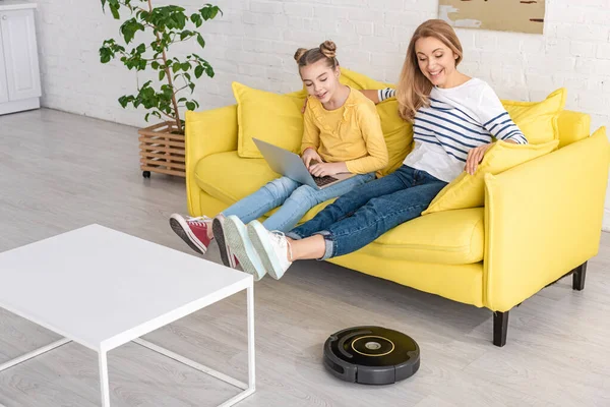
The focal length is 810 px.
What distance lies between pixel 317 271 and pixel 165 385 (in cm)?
99

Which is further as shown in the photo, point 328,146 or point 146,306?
point 328,146

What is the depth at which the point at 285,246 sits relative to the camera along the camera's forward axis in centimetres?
262

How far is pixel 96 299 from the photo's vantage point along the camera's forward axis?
2.09m

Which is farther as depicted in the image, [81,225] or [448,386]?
[81,225]

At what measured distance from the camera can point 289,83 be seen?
15.0 ft

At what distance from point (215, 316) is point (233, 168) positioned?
723 mm

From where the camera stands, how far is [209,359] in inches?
101

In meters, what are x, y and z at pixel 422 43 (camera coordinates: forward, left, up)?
(2.89, -0.42, 0.57)

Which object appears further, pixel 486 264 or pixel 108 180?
pixel 108 180

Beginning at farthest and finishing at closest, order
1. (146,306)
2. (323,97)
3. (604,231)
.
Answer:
(604,231)
(323,97)
(146,306)

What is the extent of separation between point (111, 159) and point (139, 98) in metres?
0.67

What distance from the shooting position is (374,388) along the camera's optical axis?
2.38 meters

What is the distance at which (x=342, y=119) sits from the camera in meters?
3.16

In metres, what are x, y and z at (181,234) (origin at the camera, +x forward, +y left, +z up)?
(3.00, 0.46, -0.12)

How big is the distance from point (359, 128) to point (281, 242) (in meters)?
0.73

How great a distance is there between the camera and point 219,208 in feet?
11.2

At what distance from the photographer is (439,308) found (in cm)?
290

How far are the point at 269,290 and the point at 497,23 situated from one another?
163 centimetres

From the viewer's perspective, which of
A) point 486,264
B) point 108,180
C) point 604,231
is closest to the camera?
point 486,264

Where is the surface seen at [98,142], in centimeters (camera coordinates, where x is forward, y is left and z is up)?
(524, 135, 39)

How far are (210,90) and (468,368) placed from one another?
118 inches

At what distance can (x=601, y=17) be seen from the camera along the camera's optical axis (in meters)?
3.38
